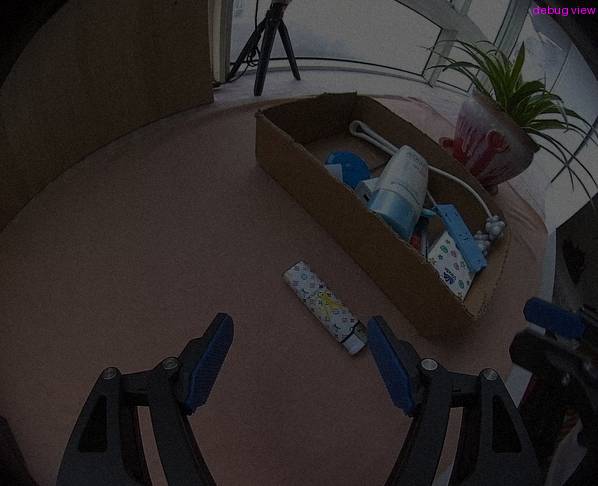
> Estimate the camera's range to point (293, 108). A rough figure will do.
8 inches
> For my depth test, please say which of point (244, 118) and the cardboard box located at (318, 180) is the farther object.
Point (244, 118)
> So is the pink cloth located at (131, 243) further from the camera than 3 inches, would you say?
Yes
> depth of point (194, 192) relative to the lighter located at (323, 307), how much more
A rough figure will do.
2 inches
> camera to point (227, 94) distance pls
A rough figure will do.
12 inches
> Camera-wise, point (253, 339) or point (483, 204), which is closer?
Point (253, 339)
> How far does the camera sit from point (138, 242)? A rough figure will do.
7 inches
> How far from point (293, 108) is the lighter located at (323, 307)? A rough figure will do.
8 inches
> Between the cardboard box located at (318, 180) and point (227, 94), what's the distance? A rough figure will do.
12 inches
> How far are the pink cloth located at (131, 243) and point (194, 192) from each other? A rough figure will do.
3 inches
